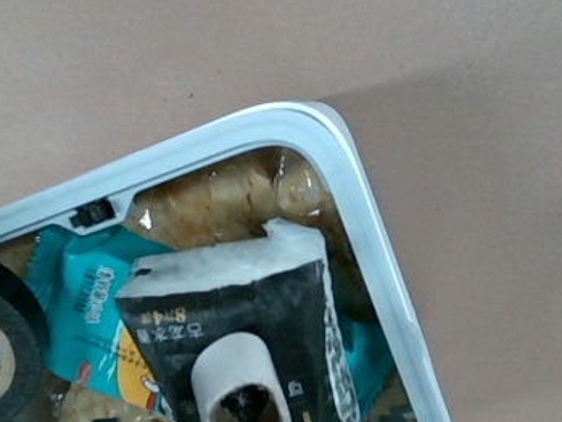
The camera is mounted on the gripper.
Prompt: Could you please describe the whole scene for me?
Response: An open container with a pale rim and a rounded corner sits on a plain, tan-coloured surface. Inside are a black and white packet, some turquoise packaging, a dark ring-shaped item at the left edge and something brownish that looks shiny, as if under clear plastic. A white, rounded object with a dark opening is at the bottom edge of the view, over the black and white packet.

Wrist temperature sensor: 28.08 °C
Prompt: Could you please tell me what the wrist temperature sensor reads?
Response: The wrist temperature sensor reads 28.08 °C.

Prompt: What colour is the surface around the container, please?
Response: Tan or light brown

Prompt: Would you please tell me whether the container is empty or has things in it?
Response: The container has things in it.

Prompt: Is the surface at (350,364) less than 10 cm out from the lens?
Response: no

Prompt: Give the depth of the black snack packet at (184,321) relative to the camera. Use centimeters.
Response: Its depth is about 18.0 cm.

